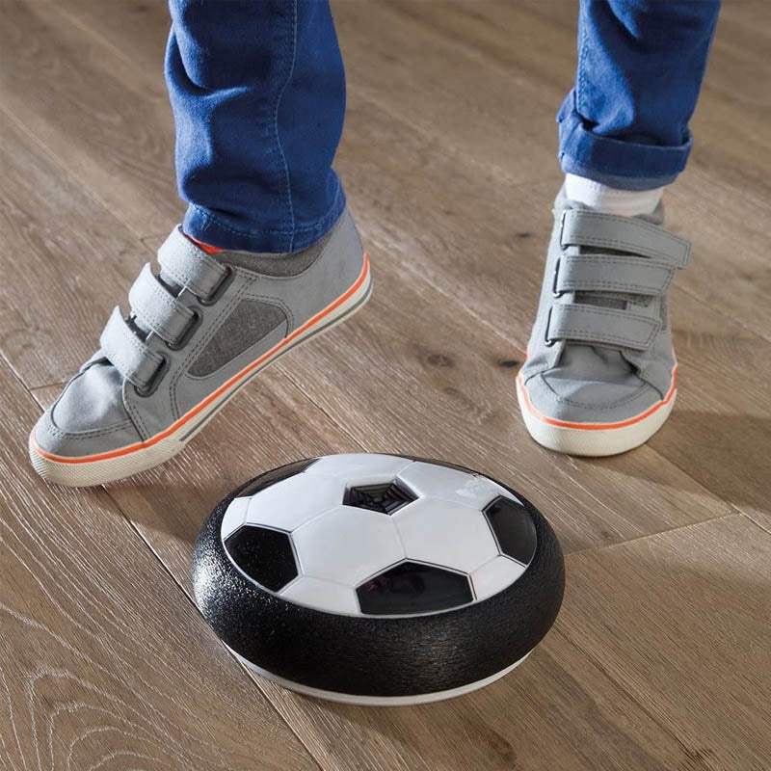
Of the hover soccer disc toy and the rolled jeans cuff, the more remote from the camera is the rolled jeans cuff.
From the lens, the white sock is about 97.9 cm away.
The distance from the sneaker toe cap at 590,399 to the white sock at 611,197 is 12.0 cm.
